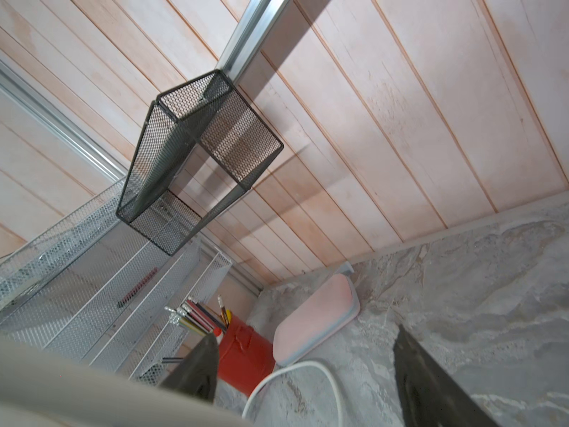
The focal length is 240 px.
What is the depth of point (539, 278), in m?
0.244
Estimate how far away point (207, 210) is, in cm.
60.8
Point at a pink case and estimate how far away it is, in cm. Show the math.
Location: (330, 309)
Endpoints: (274, 357), (354, 287)
Size in pixels = √((354 − 274)² + (357 − 287)²) = 106 px
Actual size ≈ 17.7 cm
Distance from the camera = focal length × actual size ÷ size in pixels = 240 × 17.7 ÷ 106 = 40.1 cm
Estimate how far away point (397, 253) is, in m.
0.411
